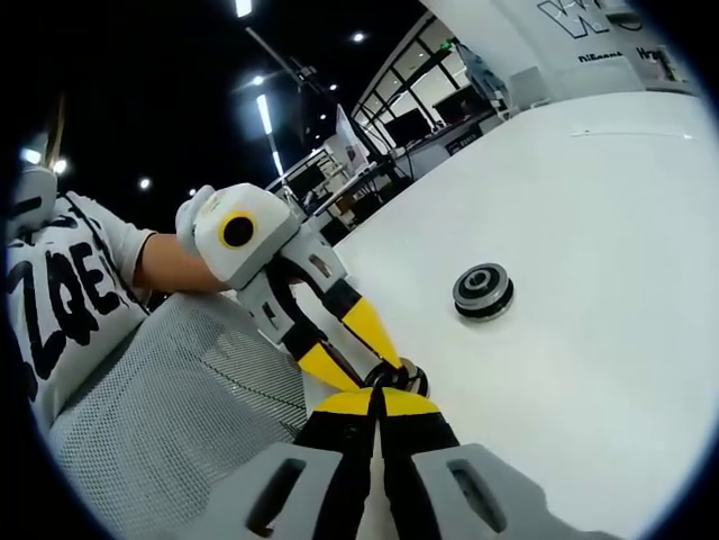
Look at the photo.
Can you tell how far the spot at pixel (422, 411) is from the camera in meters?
0.078 metres
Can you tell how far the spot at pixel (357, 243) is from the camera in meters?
0.505 metres
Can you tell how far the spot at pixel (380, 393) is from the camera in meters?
0.099 metres
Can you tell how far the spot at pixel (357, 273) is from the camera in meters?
0.363 metres
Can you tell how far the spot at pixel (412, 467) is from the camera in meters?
0.047 metres
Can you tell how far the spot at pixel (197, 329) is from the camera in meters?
0.221 metres
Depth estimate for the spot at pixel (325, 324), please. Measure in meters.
0.295 metres
